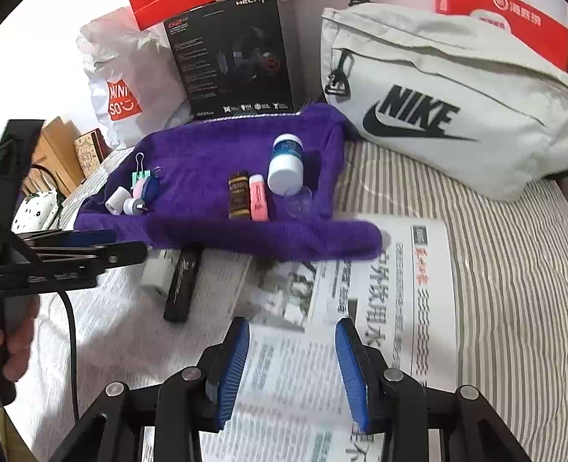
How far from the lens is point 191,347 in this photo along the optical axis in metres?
0.18

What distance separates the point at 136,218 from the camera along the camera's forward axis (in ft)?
0.81

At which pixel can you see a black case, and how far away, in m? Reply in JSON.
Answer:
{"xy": [183, 284], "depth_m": 0.213}

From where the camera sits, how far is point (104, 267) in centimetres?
14.9

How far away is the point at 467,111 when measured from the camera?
0.20 metres

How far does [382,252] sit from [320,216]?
0.06 metres

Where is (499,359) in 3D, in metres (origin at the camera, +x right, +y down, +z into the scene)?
(0.165, 0.093, 0.130)

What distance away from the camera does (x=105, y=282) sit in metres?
0.24

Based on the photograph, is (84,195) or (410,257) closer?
(410,257)

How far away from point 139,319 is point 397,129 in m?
0.34

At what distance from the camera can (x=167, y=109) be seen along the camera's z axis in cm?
44.2

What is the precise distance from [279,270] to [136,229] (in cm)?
16.5

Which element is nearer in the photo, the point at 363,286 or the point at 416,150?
the point at 363,286

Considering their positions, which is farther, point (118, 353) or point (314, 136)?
point (314, 136)

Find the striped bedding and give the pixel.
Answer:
(521, 288)

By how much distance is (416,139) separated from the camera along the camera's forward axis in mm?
264

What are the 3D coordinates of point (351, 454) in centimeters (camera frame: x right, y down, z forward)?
(4.1, 13.6, 11.3)

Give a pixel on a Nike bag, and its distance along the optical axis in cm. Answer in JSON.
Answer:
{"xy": [457, 105], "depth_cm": 20.6}

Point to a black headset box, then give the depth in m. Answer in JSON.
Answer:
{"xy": [232, 54], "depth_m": 0.361}

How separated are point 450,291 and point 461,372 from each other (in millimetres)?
65

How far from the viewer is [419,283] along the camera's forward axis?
0.18 meters
